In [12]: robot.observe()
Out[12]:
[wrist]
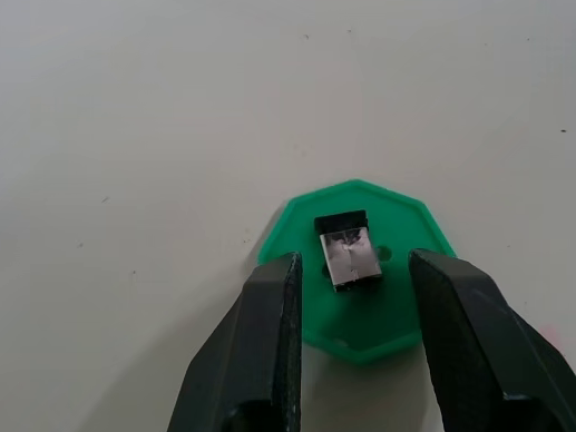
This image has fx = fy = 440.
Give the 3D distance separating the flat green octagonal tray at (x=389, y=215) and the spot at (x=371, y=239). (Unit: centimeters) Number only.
1.0
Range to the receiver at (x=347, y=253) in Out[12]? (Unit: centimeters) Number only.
10.7
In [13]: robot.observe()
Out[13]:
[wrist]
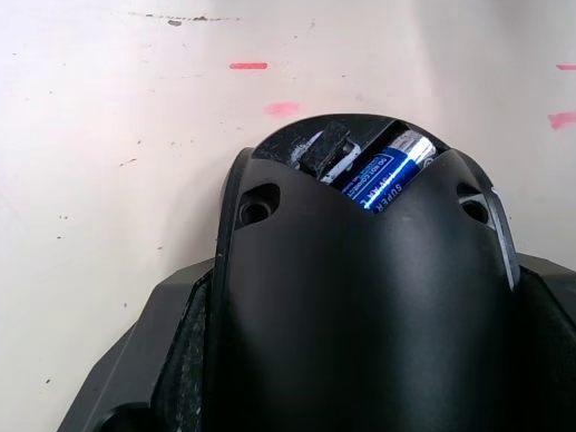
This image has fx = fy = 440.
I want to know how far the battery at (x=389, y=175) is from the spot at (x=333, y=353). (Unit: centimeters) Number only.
3.8
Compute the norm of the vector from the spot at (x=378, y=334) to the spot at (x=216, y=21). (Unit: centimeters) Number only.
11.2
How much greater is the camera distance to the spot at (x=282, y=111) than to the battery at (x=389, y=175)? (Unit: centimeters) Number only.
3.4
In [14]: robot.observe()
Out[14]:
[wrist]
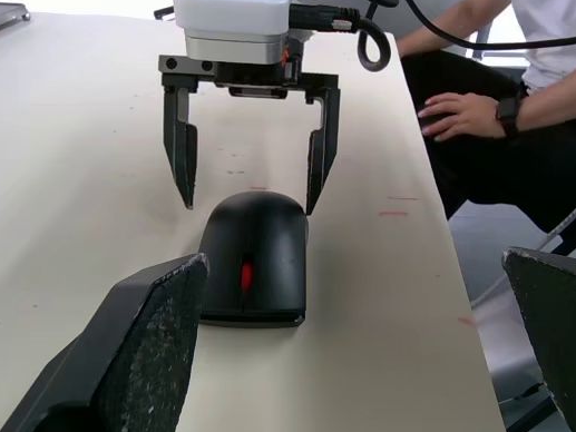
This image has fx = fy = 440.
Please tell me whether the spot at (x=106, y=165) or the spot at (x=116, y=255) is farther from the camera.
spot at (x=106, y=165)
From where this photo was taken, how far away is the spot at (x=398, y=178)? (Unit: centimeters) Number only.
33.9
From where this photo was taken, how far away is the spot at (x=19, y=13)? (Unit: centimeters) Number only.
66.4
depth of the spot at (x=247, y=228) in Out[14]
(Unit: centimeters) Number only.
24.2
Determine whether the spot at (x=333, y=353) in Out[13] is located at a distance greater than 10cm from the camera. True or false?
false
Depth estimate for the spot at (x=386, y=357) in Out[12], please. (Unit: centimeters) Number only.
9.7
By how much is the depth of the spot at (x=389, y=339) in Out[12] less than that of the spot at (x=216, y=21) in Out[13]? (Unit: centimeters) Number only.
4.2
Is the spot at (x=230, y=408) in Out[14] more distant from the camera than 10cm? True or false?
true
